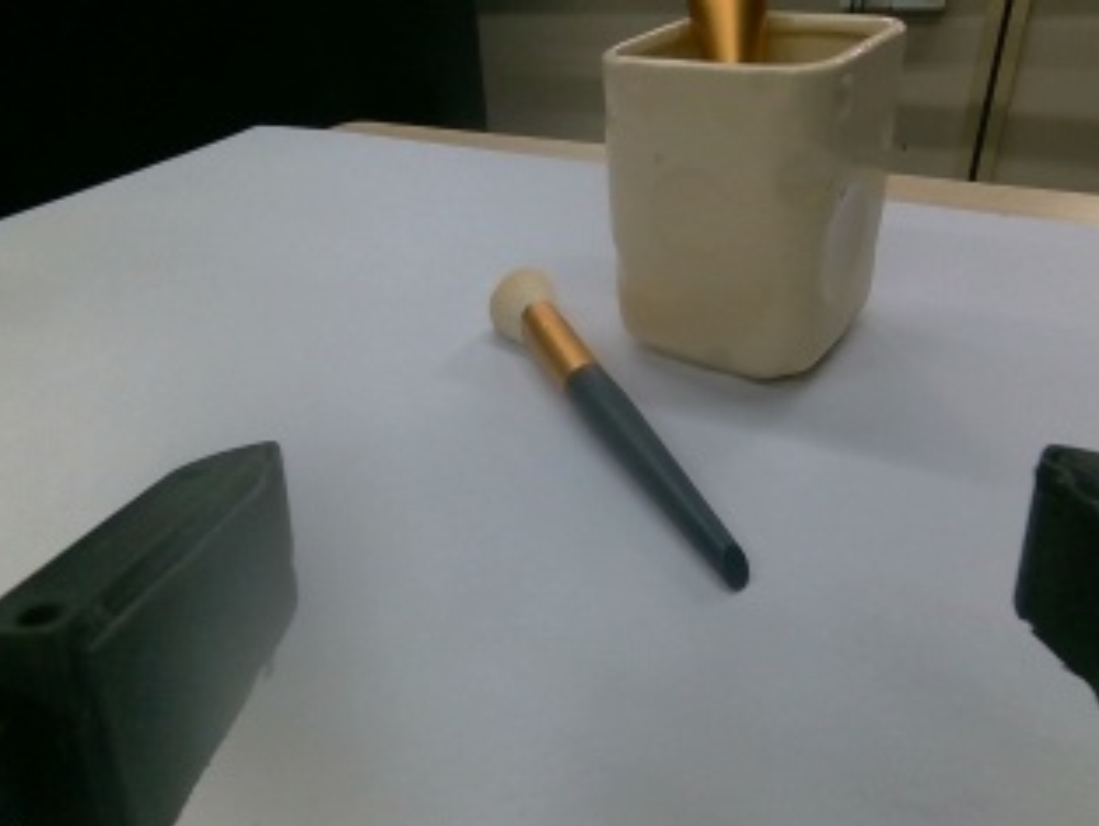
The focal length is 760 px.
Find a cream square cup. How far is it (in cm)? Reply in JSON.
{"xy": [754, 183], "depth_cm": 22.9}
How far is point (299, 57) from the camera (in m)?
1.206
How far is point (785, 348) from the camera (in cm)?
26.0
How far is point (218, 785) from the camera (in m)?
0.170
